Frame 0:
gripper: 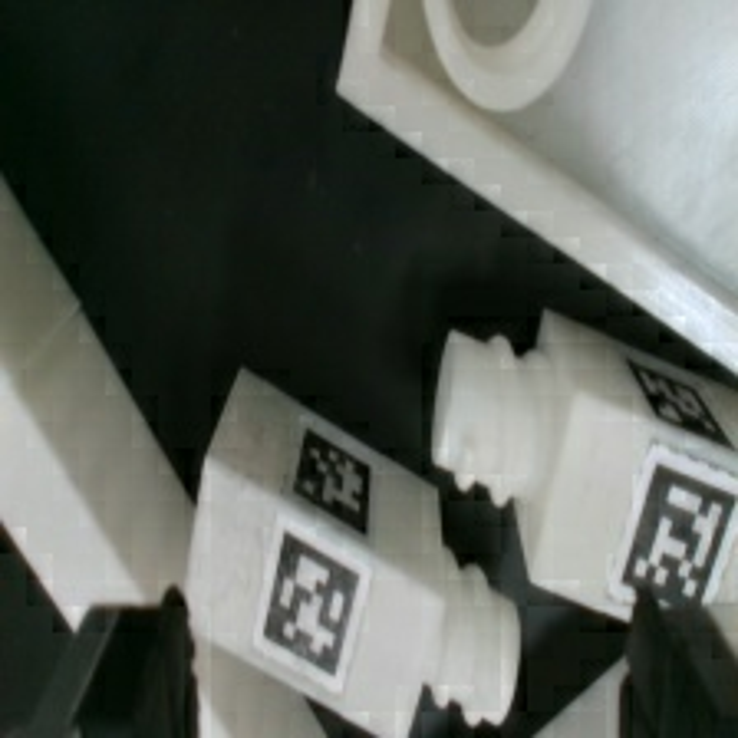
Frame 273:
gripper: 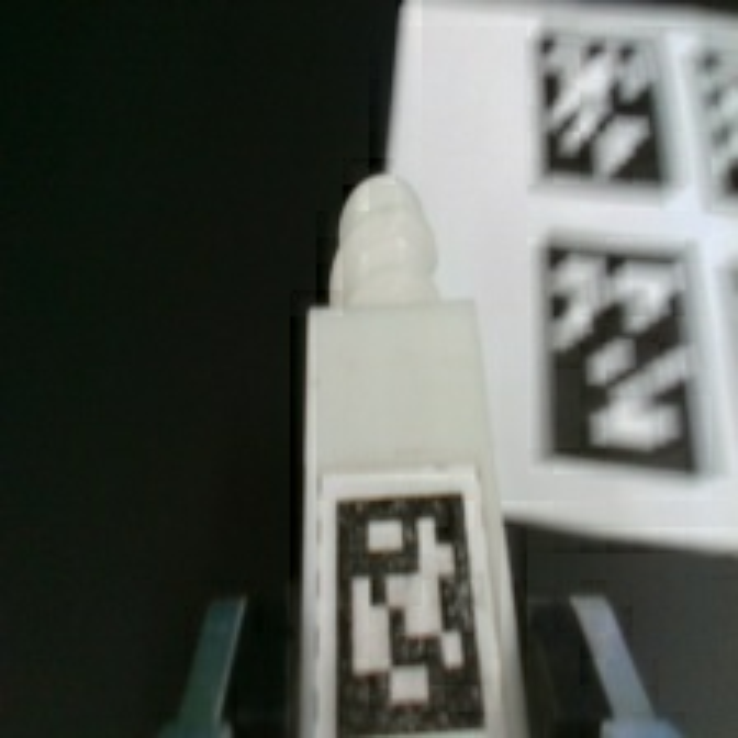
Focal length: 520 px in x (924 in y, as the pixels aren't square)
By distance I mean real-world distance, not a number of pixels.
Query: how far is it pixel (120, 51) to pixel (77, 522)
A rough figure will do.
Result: 4 inches
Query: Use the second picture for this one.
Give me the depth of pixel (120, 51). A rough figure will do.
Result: 8 inches
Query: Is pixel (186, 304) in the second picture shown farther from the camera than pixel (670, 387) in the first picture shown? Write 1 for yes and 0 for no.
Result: 1
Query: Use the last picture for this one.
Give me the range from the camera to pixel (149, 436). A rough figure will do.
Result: 6 inches
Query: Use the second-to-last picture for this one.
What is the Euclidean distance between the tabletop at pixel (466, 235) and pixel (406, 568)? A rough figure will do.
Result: 2 inches
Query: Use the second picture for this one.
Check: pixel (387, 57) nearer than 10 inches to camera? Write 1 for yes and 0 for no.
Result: 1
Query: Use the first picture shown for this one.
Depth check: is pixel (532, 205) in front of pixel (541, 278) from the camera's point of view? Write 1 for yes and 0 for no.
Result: 1
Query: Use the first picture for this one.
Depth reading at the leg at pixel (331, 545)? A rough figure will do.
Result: 5 inches
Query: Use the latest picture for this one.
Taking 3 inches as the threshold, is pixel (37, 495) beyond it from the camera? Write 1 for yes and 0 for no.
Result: 1
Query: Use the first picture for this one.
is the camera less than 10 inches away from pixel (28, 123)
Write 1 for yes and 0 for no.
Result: 1
